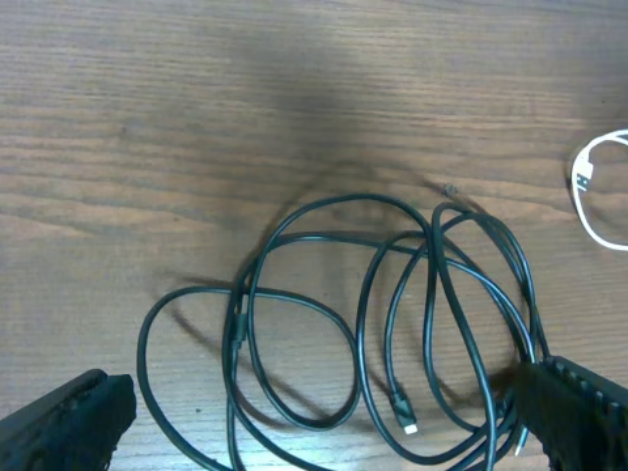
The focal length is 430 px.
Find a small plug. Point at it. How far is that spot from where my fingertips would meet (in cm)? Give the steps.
Where the fingertips would meet: at (318, 386), depth: about 9.5 cm
Small plug: at (404, 416), depth: about 27.8 cm
Ahead = object depth - fingertip depth = 27.8 - 9.5 = 18.3 cm
Right of the fingertips: about 5.5 cm
Down from the fingertips: about 8.5 cm
Straight-line distance = sqrt(ahead^2 + right^2 + down^2) = sqrt(18.3^2 + 5.5^2 + 8.5^2) = 20.9 cm
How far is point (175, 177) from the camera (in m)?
0.295
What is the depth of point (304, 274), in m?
0.293
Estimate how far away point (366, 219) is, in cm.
30.9
